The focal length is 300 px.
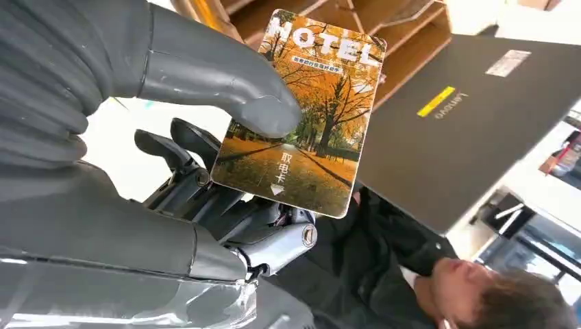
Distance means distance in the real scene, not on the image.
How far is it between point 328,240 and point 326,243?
0.011m

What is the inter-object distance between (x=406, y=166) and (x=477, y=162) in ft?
0.264

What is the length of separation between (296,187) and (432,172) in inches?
11.80

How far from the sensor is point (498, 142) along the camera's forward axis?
35.7 centimetres

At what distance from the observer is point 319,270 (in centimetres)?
58.0

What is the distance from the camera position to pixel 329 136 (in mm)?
124

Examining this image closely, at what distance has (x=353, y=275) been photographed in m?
0.591

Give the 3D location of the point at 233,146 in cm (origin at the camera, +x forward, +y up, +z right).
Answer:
(12.5, 0.8, -2.4)

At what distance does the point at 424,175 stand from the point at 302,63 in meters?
0.296

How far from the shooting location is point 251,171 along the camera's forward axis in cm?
12.4

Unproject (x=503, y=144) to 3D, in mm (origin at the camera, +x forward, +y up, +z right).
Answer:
(353, 27, 255)

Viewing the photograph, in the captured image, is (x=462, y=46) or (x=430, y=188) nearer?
(x=430, y=188)

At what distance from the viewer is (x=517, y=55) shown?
17.61 inches

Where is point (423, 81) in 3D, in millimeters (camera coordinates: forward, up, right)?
(492, 142, 222)

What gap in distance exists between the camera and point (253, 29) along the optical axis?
0.783ft

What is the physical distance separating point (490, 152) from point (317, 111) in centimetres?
32.3

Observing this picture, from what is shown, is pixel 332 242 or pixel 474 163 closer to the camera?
pixel 474 163

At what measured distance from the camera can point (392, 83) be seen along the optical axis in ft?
0.984

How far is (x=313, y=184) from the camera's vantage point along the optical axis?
0.123 metres

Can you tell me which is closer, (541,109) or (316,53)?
(316,53)

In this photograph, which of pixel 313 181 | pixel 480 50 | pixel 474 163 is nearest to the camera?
pixel 313 181

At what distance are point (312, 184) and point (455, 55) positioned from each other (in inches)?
20.17

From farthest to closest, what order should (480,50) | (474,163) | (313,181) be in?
(480,50) > (474,163) > (313,181)
